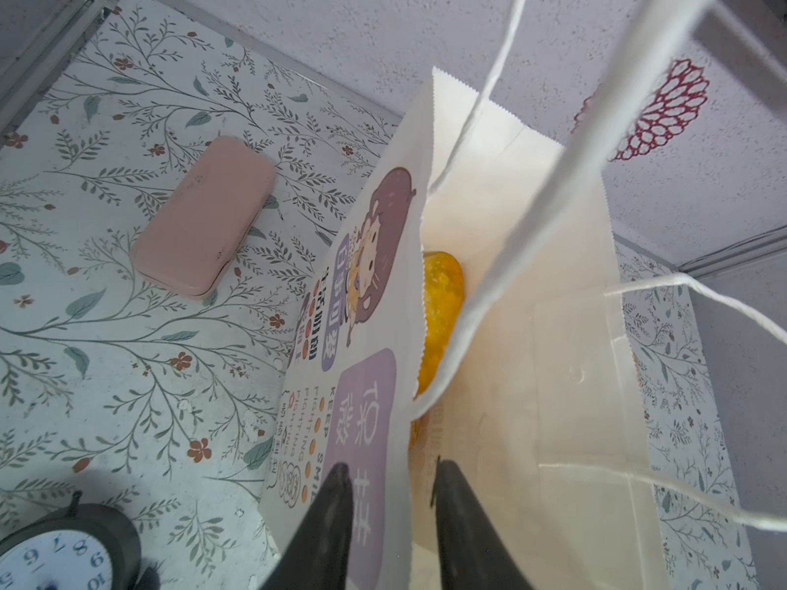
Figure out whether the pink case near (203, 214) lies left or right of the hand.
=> left
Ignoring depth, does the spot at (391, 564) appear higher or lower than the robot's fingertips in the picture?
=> lower
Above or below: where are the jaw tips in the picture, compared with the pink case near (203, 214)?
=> below
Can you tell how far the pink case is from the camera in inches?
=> 12.7 inches
